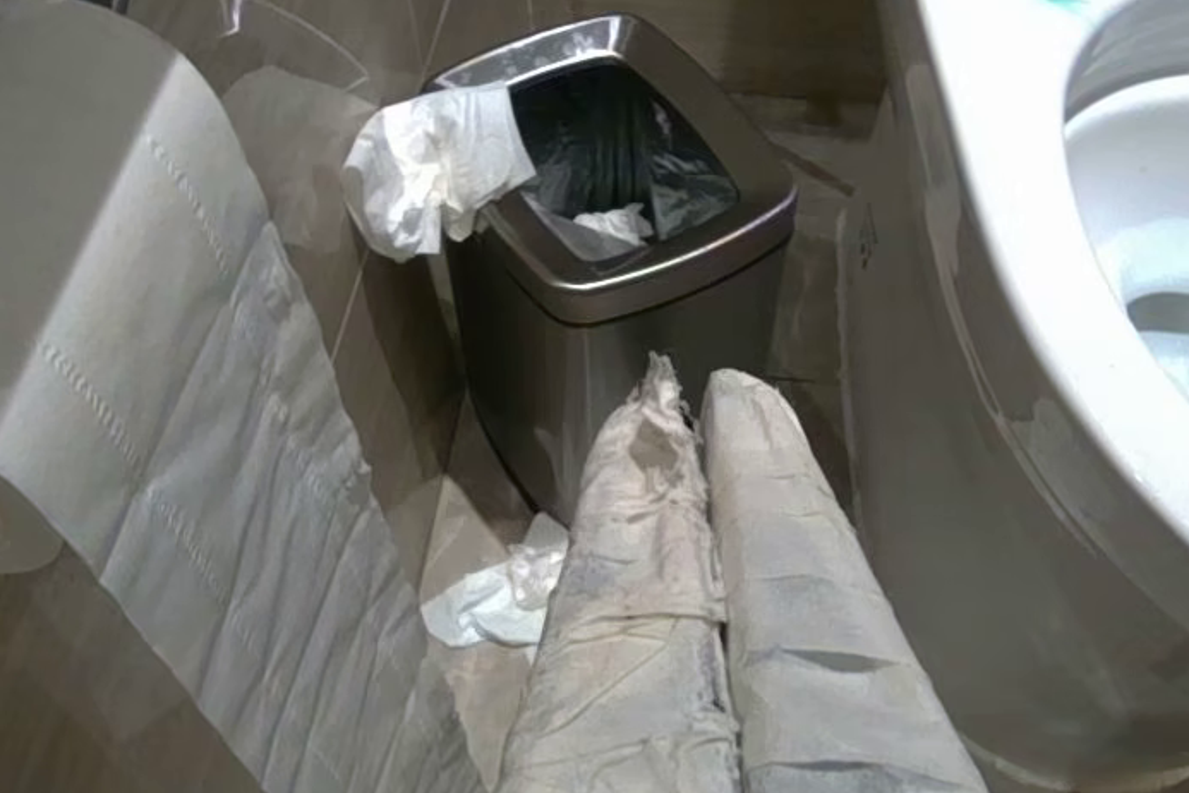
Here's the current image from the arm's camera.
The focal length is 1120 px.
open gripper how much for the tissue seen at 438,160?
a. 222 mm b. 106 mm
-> b. 106 mm
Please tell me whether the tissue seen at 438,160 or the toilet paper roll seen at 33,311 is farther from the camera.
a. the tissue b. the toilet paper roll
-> a. the tissue
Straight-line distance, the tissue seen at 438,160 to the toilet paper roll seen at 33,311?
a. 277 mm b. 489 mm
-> b. 489 mm
